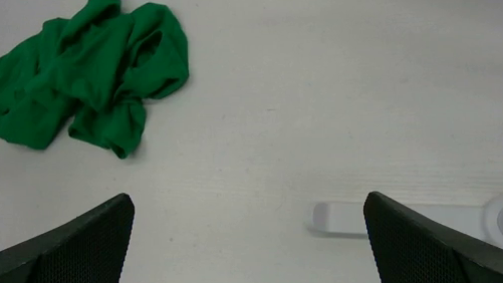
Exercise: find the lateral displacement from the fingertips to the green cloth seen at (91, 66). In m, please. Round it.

Left: 0.21 meters.

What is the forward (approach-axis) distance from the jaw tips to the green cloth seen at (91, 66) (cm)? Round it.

About 33 centimeters.

